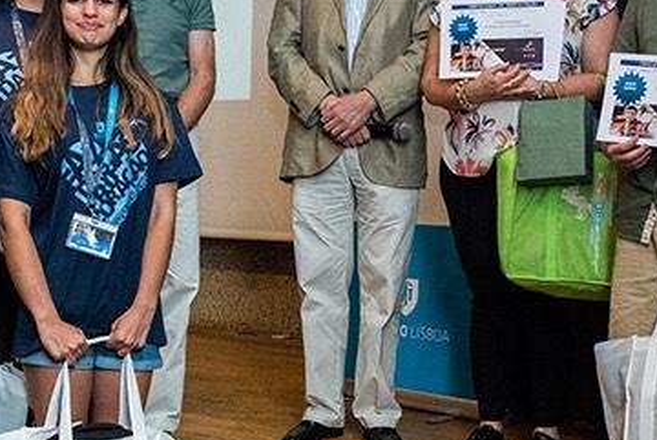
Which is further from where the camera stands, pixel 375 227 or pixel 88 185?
pixel 375 227

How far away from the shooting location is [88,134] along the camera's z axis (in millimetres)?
2538

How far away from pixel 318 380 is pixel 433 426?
0.48m

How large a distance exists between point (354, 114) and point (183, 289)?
2.11 feet

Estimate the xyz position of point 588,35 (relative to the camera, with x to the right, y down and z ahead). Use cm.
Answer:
(63, -44, 297)

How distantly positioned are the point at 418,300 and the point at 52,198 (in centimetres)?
171

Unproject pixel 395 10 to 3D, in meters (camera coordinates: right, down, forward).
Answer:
(0.18, -0.55, 3.27)

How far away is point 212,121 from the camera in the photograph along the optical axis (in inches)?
196

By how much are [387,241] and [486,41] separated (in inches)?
24.8

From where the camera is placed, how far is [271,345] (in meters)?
5.08

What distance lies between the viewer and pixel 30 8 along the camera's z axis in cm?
286

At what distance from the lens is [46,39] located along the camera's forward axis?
8.41 feet

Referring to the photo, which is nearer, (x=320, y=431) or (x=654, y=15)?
(x=654, y=15)

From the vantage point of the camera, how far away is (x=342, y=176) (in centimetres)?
330

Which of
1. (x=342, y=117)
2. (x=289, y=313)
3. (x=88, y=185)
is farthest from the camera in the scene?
(x=289, y=313)

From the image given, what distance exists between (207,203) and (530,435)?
6.30 feet

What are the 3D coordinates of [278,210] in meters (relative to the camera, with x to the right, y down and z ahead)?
(-0.19, -0.04, 4.82)

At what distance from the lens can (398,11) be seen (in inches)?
129

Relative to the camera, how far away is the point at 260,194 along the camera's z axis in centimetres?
487

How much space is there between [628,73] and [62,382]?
4.21 feet

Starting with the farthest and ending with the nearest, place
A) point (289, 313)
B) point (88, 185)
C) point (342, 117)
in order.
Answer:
point (289, 313) > point (342, 117) > point (88, 185)

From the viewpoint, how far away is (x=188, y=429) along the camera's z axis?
3.56 metres

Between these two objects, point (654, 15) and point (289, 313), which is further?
point (289, 313)
